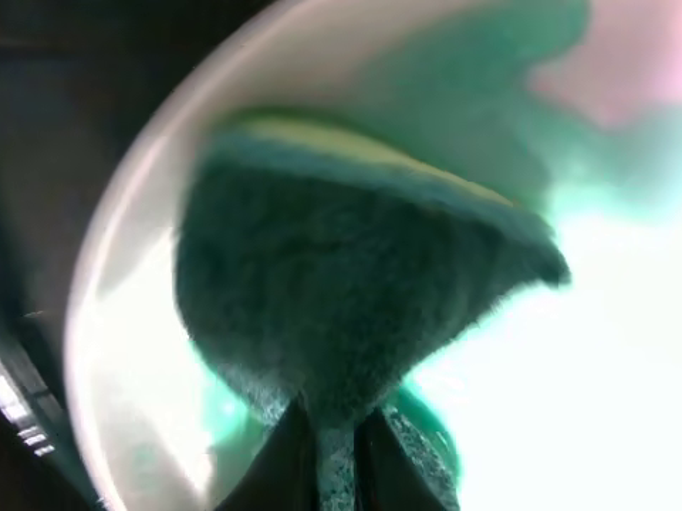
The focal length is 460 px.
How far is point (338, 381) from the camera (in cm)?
8.2
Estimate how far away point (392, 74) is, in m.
0.082
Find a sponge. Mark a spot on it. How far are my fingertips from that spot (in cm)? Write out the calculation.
Where the fingertips would meet: pixel (328, 419), depth ~ 9.5 cm
Sponge: pixel (351, 253), depth ~ 8.3 cm
Ahead = object depth - fingertip depth = 8.3 - 9.5 = -1.2 cm
Right of the fingertips ~ 0.4 cm
Down from the fingertips ~ -3.4 cm
Distance = sqrt(ahead**2 + right**2 + down**2) = sqrt((-1.2)**2 + 0.4**2 + (-3.4)**2) = 3.6 cm
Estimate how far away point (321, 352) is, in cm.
8.4
